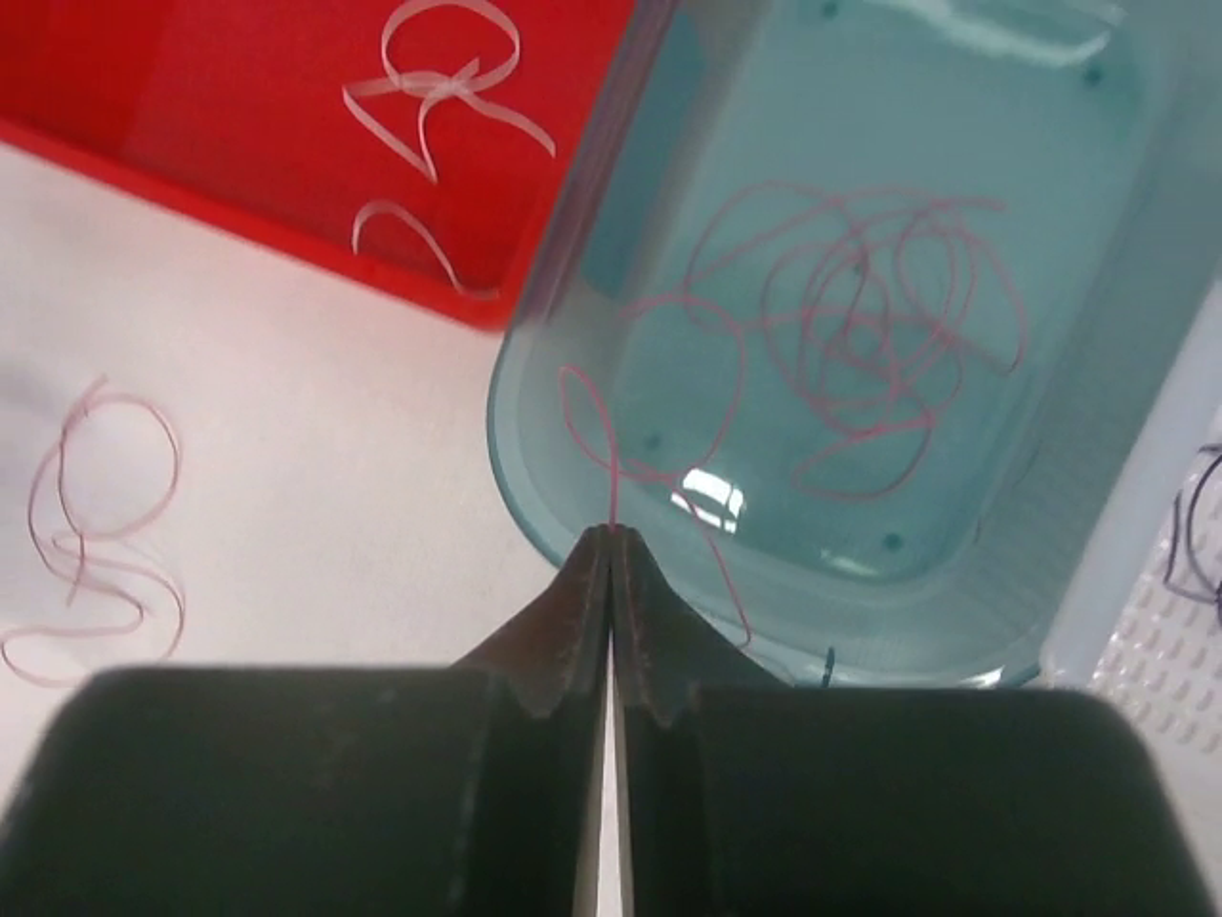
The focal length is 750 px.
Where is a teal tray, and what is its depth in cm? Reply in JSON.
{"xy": [554, 325], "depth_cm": 33.5}
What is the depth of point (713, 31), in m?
0.367
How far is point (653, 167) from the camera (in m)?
0.366
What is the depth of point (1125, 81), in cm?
34.5
